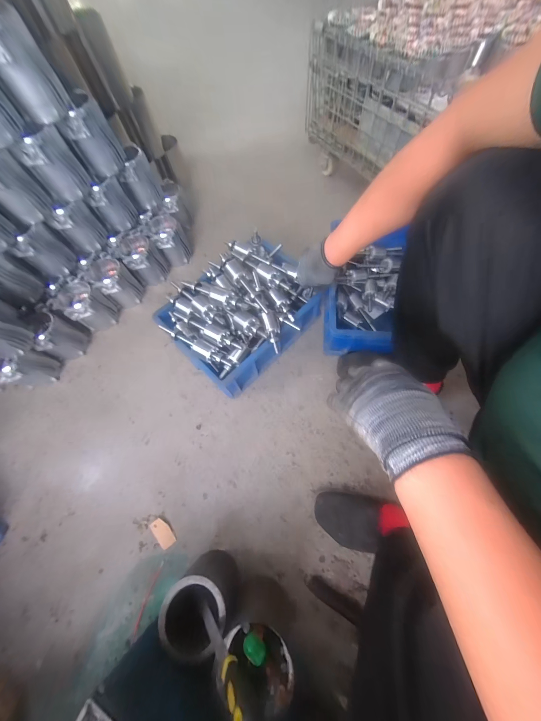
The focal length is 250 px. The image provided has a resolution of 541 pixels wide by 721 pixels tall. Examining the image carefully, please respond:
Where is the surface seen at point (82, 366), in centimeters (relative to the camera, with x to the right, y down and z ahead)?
(-58.9, 1.8, 76.8)

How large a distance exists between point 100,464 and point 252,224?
39.75 inches

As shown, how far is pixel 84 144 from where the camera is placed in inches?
23.89

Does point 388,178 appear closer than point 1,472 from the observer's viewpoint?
Yes

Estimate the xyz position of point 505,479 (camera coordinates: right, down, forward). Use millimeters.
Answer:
(227, 115, 237)

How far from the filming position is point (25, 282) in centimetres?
65.3

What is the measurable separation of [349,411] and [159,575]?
2.027 ft

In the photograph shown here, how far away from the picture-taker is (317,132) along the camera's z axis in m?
0.890

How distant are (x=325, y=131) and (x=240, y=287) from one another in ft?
2.316

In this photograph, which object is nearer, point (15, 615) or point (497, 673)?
point (497, 673)

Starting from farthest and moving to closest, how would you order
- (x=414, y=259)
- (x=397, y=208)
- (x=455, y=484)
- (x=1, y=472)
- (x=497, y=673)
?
(x=1, y=472) > (x=397, y=208) > (x=414, y=259) > (x=455, y=484) > (x=497, y=673)

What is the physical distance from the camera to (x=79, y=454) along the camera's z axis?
0.663 meters

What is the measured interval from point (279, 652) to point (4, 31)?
1128 millimetres

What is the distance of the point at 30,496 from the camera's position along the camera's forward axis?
0.631 m

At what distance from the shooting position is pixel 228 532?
580 mm

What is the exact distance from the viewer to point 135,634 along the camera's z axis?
51.7cm

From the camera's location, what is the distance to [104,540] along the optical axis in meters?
0.588

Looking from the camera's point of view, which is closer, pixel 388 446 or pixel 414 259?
pixel 388 446

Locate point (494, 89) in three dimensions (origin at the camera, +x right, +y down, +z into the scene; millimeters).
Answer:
(226, -274, 248)

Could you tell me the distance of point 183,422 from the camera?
0.690m

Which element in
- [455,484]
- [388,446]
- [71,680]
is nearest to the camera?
[455,484]

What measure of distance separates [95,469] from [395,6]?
155.4 cm

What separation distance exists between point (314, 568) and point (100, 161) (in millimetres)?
1134
